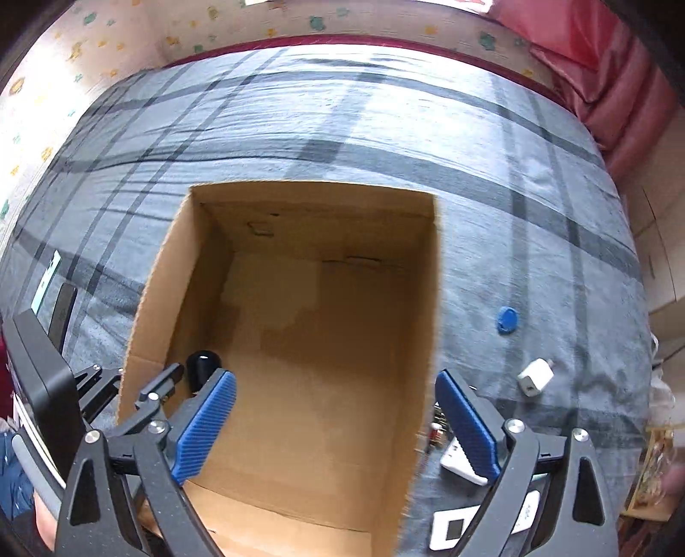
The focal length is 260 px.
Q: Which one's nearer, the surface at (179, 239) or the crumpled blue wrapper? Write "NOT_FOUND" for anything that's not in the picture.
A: NOT_FOUND
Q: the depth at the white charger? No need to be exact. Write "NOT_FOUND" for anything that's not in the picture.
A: 208 millimeters
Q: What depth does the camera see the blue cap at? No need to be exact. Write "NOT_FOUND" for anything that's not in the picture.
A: 251 millimeters
